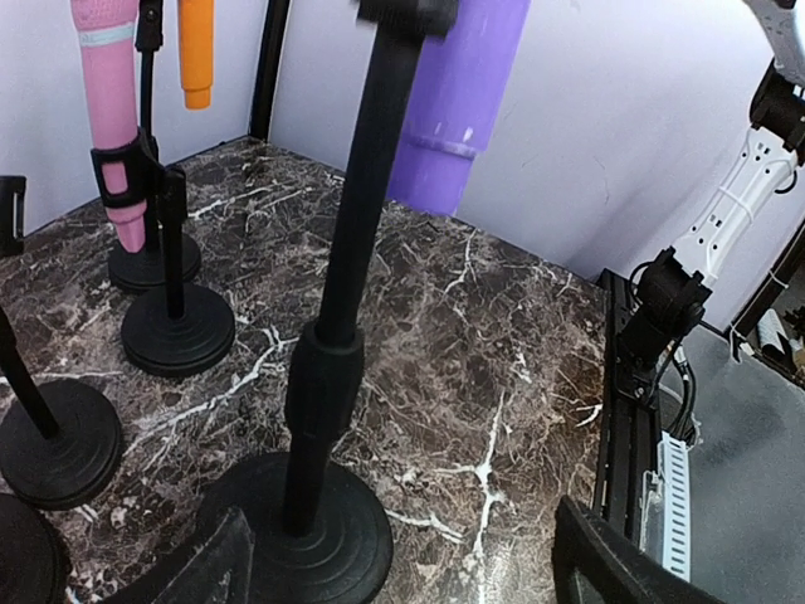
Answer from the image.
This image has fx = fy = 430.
Along the gripper's own axes, the pink microphone @ (105, 22) is offset from the fingertips by 16.1 centimetres left, 16.1 centimetres up and 15.0 centimetres forward.
Along the gripper's own axes, the purple microphone @ (462, 72) is offset from the fingertips by 1.6 centimetres right, 10.2 centimetres up and 5.9 centimetres forward.
